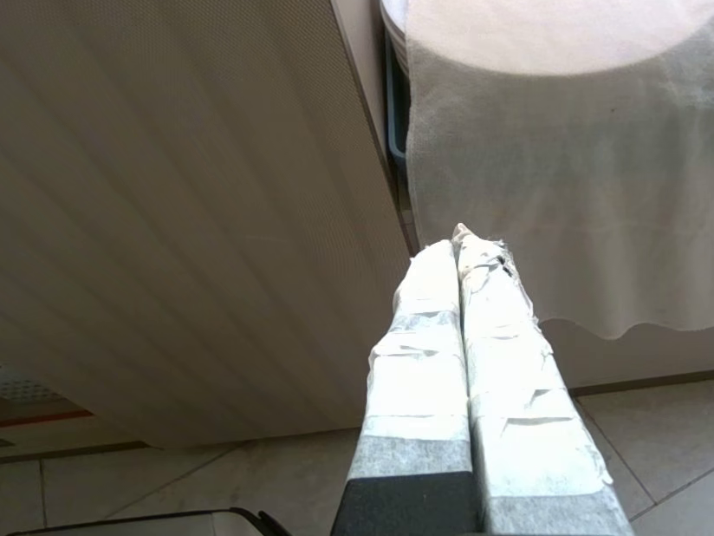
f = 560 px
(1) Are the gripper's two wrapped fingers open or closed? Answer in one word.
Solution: Closed
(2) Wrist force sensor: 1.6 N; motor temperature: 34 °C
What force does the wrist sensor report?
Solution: 1.6 N
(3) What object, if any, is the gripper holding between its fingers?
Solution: The gripper doesn't appear to be holding anything.
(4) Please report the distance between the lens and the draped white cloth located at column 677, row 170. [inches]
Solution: I'd say 13.9 in.
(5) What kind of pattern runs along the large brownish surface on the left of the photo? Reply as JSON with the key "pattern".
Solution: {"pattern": "stripes"}
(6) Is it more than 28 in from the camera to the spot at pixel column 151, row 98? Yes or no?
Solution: no
